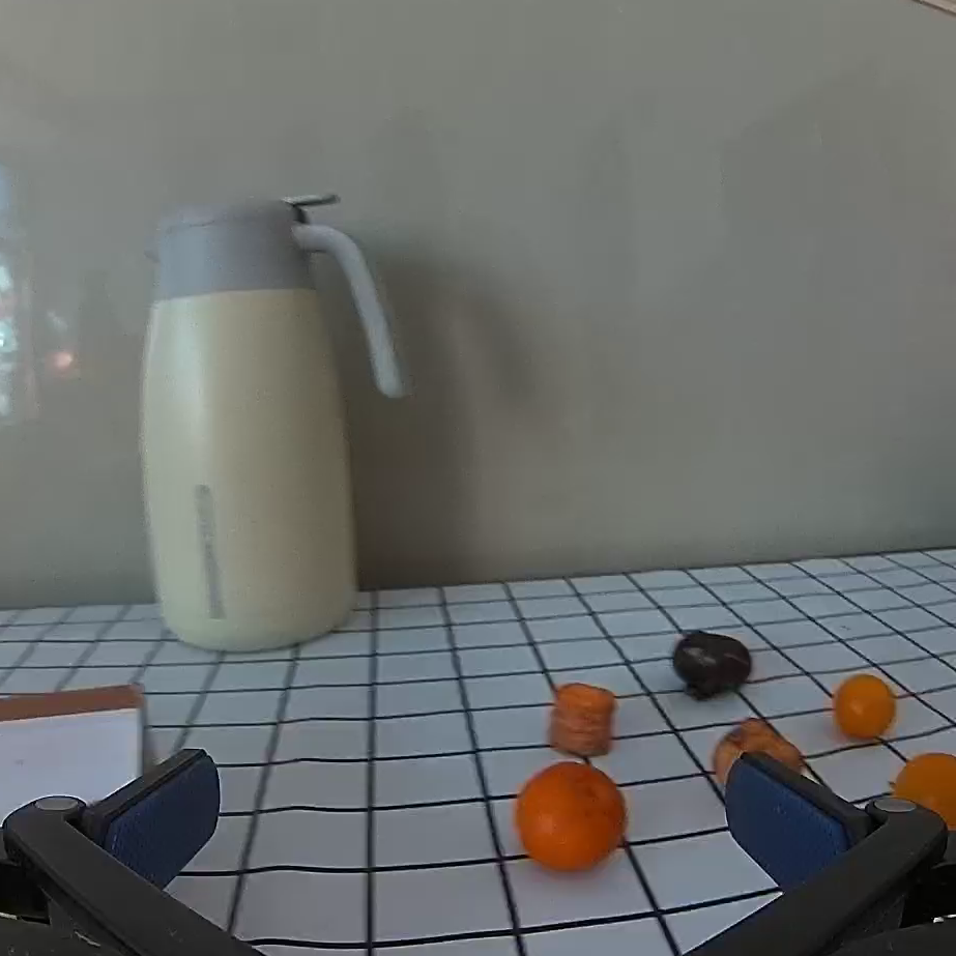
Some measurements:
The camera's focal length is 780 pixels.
**Question:** Suppose a person claims the big orange seen at 570,811 is farther from the lens than the jug. Is that person right or wrong? Answer in JSON.
**Answer:** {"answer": "wrong"}

**Question:** If the frame were rotated by one half-turn, where would the jug sit relative to the big orange seen at 570,811, right or left? Answer in JSON.
**Answer:** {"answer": "right"}

**Question:** Rotate this picture by 180°. Which side is the jug on relative to the big orange seen at 570,811, left or right? Answer in JSON.
**Answer:** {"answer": "right"}

